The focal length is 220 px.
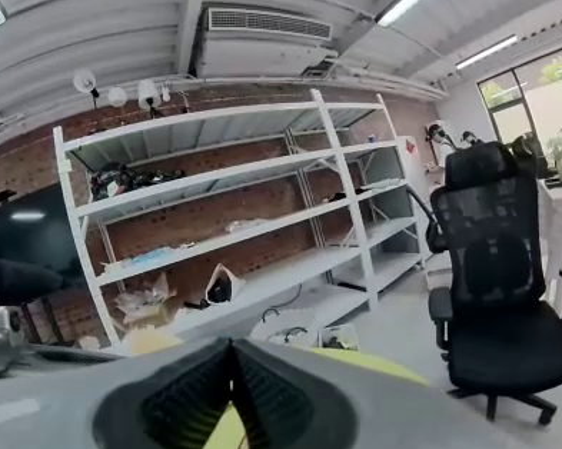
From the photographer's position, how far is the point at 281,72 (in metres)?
2.23

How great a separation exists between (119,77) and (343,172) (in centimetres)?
240.7

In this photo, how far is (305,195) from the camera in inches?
92.49

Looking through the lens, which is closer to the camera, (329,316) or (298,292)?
(329,316)

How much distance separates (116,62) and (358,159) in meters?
2.96

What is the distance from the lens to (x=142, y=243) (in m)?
1.59

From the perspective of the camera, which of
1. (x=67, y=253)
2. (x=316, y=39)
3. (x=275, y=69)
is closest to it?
(x=67, y=253)

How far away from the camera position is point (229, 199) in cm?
202.1

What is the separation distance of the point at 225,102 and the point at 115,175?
147.6 centimetres

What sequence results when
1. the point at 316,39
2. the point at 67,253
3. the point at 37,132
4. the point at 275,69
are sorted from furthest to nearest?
the point at 275,69 > the point at 316,39 > the point at 37,132 > the point at 67,253

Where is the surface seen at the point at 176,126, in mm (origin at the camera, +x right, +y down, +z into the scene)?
(-684, -685, 1292)

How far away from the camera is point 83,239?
0.91 meters

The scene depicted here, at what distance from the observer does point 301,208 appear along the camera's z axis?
2.39 metres

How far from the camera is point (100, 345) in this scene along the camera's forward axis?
1306 millimetres

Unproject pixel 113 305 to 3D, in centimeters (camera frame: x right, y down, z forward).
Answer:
(-135.9, 68.6, 138.0)

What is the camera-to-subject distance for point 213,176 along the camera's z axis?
4.256 ft

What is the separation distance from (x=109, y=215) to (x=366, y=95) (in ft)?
12.78

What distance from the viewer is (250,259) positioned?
208.0 cm

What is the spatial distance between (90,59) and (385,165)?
10.828 ft

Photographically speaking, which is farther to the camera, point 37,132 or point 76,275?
point 37,132

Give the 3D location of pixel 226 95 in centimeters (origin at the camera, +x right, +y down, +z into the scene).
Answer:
(-52.5, -139.9, 208.6)

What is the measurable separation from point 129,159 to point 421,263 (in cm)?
322.1

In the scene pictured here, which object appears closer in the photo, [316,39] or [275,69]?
[316,39]
